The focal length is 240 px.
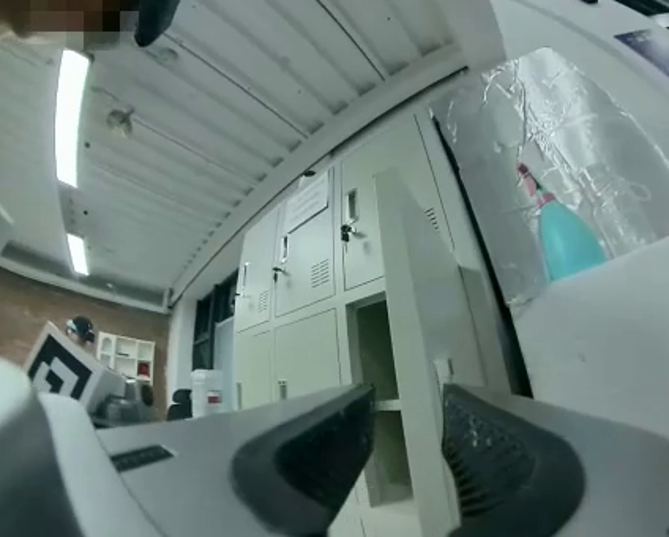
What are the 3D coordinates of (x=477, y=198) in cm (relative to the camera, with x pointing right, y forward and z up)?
(29.7, 43.1, 15.3)

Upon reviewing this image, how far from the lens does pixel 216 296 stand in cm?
327.6

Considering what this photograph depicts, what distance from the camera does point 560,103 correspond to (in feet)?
1.051

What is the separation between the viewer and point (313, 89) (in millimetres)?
1412

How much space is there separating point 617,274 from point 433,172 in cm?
38.5

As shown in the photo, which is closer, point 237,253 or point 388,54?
point 388,54

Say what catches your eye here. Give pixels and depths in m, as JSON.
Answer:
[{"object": "turquoise bottle", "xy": [573, 244], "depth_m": 0.223}]

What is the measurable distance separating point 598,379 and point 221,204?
2760 mm

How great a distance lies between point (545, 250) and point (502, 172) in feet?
0.747

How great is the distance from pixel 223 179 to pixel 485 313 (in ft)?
7.694

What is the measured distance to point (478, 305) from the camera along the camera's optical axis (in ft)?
1.028

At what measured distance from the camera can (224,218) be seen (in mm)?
2572

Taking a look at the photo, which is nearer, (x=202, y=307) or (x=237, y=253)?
(x=237, y=253)

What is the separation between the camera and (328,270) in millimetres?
595

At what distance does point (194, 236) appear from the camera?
2795mm

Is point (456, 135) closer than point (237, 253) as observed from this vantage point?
Yes

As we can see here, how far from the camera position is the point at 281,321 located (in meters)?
0.689

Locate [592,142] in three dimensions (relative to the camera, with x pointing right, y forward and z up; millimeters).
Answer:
(499, 261, 262)
